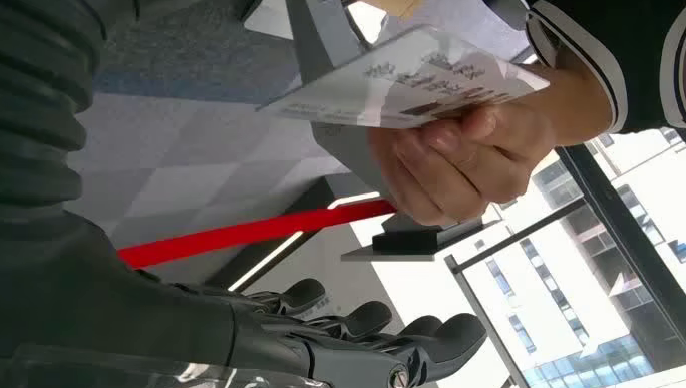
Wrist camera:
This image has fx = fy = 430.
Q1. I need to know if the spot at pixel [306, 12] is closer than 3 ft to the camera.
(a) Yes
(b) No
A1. (b)

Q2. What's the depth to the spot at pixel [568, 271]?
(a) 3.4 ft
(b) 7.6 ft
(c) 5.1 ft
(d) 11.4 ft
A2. (d)

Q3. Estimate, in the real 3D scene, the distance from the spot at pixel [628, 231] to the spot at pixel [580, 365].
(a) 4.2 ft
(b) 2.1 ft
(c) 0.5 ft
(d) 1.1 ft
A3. (a)

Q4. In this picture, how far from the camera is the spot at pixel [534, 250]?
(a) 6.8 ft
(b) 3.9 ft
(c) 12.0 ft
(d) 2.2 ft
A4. (c)

